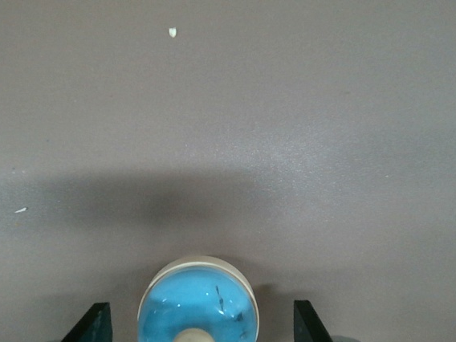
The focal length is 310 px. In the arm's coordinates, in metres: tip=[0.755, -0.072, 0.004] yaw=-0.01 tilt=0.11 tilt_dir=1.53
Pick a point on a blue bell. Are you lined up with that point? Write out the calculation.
Blue bell: at (197, 326)
Spot straight below the gripper: (202, 307)
Offset right in the image ≈ -0.001 m
Offset up in the image ≈ 0.000 m
Image right, in the arm's axes = (cos(yaw), sin(yaw)) = (cos(-0.01), sin(-0.01)) = (1.000, -0.010)
Image up, in the arm's axes = (-sin(yaw), cos(yaw)) = (0.010, 1.000)
Move = offset right × image right + offset up × image up = -0.001 × (1.000, -0.010) + 0.000 × (0.010, 1.000) = (-0.001, 0.000) m
Goal = tip + move = (0.755, -0.072) + (-0.001, 0.000) = (0.754, -0.072) m
Length of the move = √((-0.001)² + 0.000²) = 0.001 m
Lined up (within 0.02 m)? 0.001 < 0.02, so yes
